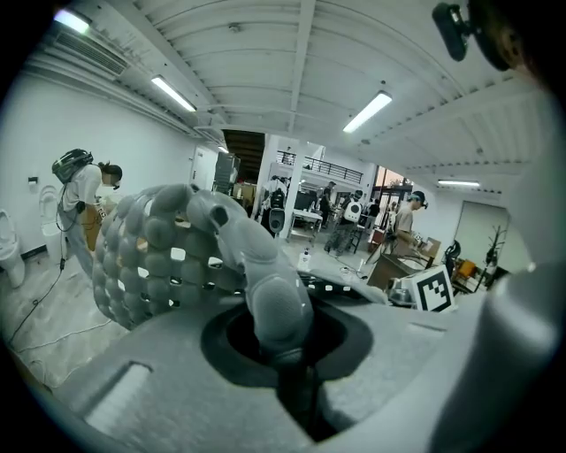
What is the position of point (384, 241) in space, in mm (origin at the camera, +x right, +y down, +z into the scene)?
(1358, 258, 1526)

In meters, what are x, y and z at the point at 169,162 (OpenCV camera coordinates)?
(-3.079, -1.643, 2.791)

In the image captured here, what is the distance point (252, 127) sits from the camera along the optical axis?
2786mm

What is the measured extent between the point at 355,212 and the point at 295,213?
1.328m

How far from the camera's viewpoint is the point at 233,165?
324.8 centimetres

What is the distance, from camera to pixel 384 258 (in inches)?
49.66

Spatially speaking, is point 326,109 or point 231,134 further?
point 231,134

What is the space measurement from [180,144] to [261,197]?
2932 mm

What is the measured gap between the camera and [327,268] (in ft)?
7.554

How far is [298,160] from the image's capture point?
298.6cm

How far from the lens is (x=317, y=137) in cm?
290.6

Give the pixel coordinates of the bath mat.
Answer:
(158,257)

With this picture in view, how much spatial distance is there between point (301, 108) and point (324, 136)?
1.103m

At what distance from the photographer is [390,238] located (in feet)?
4.772

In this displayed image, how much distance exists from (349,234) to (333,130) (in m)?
2.404

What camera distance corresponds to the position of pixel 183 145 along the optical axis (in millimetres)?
3097

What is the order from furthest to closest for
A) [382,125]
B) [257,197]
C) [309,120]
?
1. [257,197]
2. [309,120]
3. [382,125]

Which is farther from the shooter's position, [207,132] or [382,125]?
[207,132]
